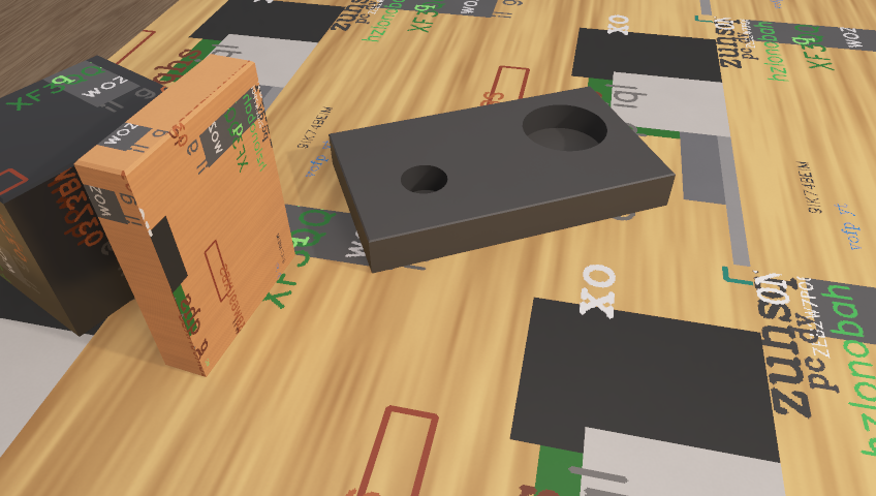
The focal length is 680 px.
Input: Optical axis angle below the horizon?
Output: 43 degrees
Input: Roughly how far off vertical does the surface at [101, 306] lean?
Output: 0 degrees
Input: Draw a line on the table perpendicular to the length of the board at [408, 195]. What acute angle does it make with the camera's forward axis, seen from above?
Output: 18 degrees
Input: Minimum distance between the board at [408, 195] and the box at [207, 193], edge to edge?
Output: 24 mm
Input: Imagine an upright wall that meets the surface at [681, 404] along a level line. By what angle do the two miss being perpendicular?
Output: 0 degrees
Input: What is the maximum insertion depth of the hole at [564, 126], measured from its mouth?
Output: 12 mm
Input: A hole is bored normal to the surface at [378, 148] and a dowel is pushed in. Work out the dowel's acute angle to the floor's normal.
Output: 0 degrees
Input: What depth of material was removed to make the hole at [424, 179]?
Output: 12 mm
